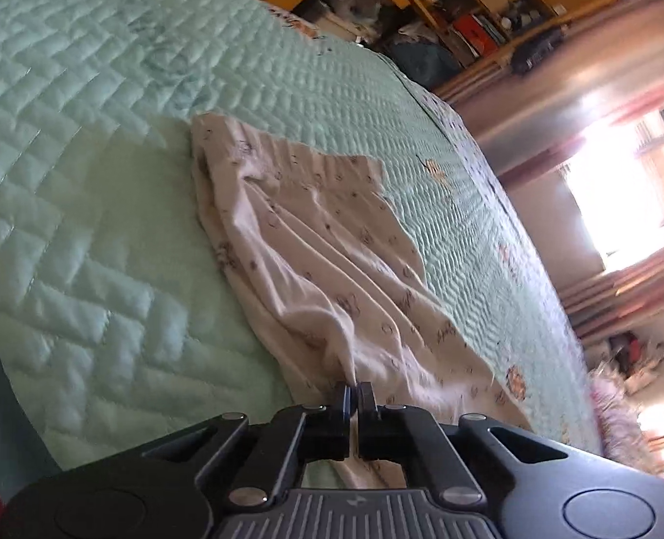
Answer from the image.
The range from the camera to the point at (208, 345) is 13 centimeters.
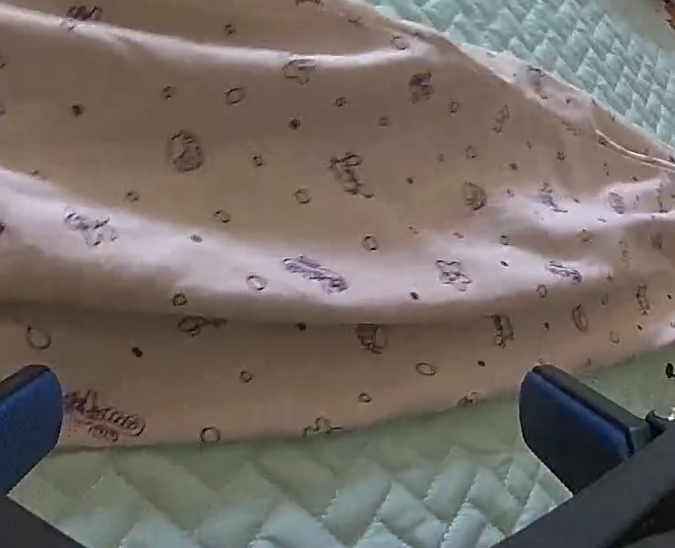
The range from the camera to the point at (202, 242) is 21 centimeters.
